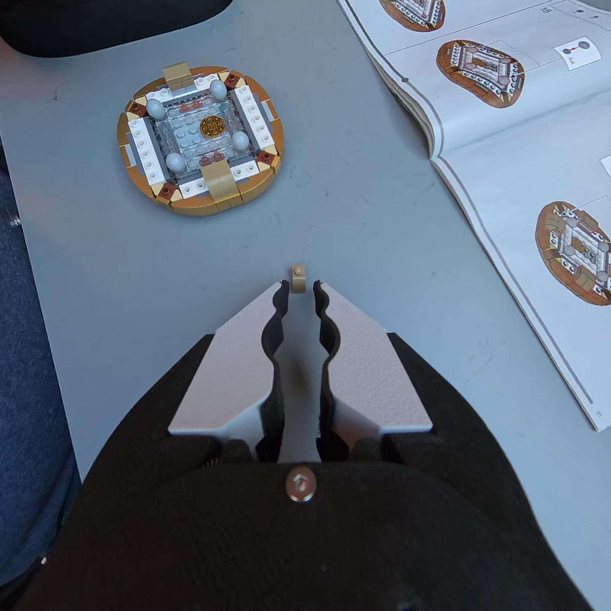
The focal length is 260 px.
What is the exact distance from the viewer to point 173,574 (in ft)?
0.13

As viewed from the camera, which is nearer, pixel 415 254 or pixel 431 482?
pixel 431 482

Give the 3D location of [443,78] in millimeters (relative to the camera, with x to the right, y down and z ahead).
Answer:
(97, -159, 180)

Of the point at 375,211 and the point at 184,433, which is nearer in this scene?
the point at 184,433

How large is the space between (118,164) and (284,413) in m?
0.20

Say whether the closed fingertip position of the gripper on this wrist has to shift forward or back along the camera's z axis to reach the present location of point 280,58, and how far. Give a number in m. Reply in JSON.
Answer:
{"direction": "forward", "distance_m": 0.043}

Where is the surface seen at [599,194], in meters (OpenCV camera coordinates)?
(0.205, -0.077, 0.178)

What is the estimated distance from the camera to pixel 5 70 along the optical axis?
0.19 metres

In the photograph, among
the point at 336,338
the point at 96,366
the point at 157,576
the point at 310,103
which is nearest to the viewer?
the point at 157,576

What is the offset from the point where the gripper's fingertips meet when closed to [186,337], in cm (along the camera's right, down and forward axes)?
(-7.0, 3.3, 0.2)

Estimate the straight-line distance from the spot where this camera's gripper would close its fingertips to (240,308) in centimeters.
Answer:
4.2

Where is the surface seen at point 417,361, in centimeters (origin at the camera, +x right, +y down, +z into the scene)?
(3.6, 1.8, 8.3)

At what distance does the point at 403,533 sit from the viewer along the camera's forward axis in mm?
44

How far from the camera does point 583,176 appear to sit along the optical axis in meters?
0.18

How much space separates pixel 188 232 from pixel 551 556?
7.64 inches

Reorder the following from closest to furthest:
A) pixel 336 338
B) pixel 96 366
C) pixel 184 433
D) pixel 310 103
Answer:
pixel 184 433 → pixel 336 338 → pixel 96 366 → pixel 310 103

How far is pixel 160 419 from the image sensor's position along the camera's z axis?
66mm

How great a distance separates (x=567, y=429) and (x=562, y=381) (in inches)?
1.06

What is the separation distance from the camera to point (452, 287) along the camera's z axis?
0.17 metres

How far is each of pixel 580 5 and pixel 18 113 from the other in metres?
0.43

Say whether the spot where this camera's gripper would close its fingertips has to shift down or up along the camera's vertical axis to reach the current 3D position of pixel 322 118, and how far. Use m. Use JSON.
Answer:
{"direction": "up", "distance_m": 0.123}

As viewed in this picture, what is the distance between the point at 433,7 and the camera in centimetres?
20.8

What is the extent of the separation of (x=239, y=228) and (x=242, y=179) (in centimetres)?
3.0

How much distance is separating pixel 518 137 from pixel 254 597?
0.27 m

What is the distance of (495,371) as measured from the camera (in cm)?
15.6

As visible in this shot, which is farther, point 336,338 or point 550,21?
point 550,21

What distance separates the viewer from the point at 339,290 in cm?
16.4
